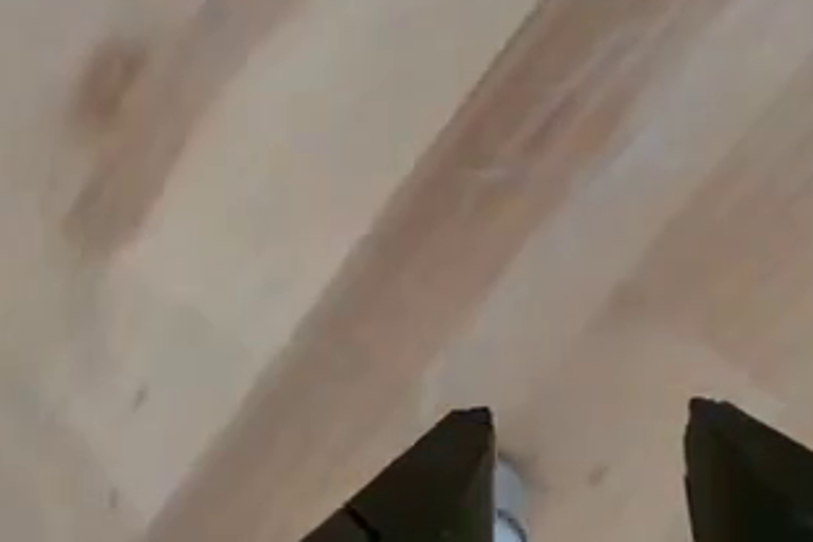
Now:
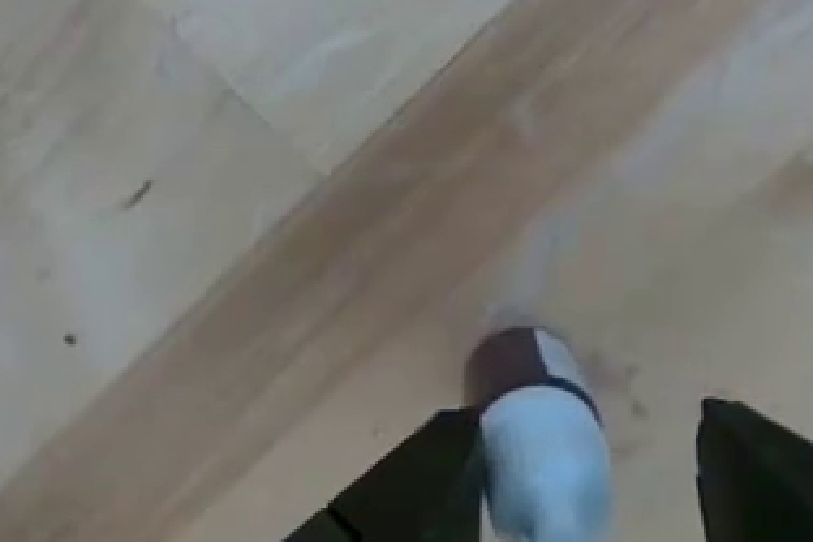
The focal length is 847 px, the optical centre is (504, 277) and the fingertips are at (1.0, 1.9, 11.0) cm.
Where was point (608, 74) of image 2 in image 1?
[464, 249]
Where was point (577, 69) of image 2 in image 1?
[440, 250]
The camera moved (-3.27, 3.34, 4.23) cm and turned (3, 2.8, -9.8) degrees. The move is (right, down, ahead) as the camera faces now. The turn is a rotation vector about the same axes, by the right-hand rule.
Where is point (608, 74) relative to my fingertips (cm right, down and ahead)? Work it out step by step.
Match in image 1: (464, 249)
Lens distortion: small
Without the rotation = (464, 249) rotated by (-3, -2.8, 9.8) degrees = (424, 283)
Shift in y = 283 - 74 = 209 px
Pixels from centre = 283 - 277 = 6 px
Depth = (focal length · move down - pixels from centre · move ahead) / shift = (847 · 3.34 - 6 · 4.23) / 209 = (2828.98 - 25.38) / 209 = 2803.6 / 209 = 13.4 cm
Right of the camera = (x - centre x) · depth / focal length = (608 - 504) · 13.4 / 847 = 1.6 cm
Down from the camera = (y - centre y) · depth / focal length = (74 - 277) · 13.4 / 847 = -3.2 cm
Offset = (right, down, depth) - fingertips = (1.6, -3.2, 13.4) - (1.0, 1.9, 11.0) = (0.6, -5.1, 2.4) cm
Would the fingertips close on that exact spot? no
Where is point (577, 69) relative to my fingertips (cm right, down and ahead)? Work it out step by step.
Match in image 1: (440, 250)
Lens distortion: small
Without the rotation = (440, 250) rotated by (-3, -2.8, 9.8) degrees = (400, 280)
Shift in y = 280 - 69 = 211 px
Pixels from centre = 280 - 277 = 3 px
Depth = (focal length · move down - pixels from centre · move ahead) / shift = (847 · 3.34 - 3 · 4.23) / 211 = (2828.98 - 12.69) / 211 = 2816.29 / 211 = 13.3 cm
Right of the camera = (x - centre x) · depth / focal length = (577 - 504) · 13.3 / 847 = 1.1 cm
Down from the camera = (y - centre y) · depth / focal length = (69 - 277) · 13.3 / 847 = -3.3 cm
Offset = (right, down, depth) - fingertips = (1.1, -3.3, 13.3) - (1.0, 1.9, 11.0) = (0.1, -5.2, 2.3) cm
Would the fingertips close on that exact spot? no
